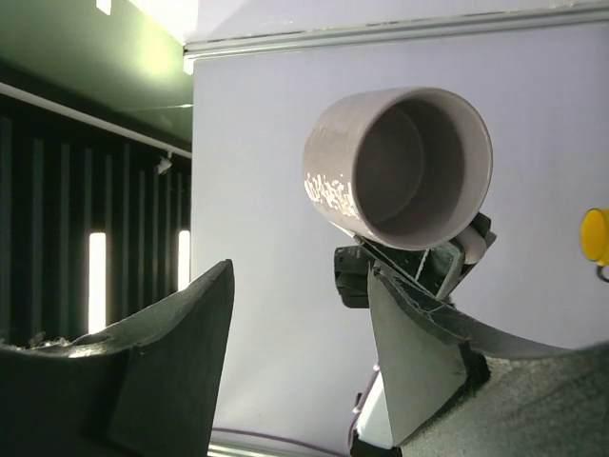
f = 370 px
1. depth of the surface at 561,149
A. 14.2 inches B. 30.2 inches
B
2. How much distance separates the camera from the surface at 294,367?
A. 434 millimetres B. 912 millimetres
B
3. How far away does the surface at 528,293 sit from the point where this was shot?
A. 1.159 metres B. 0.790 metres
B
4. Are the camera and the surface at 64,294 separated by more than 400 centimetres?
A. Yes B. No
B
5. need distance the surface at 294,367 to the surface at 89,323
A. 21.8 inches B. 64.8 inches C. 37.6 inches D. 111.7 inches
B
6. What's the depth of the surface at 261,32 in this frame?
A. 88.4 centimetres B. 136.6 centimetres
A
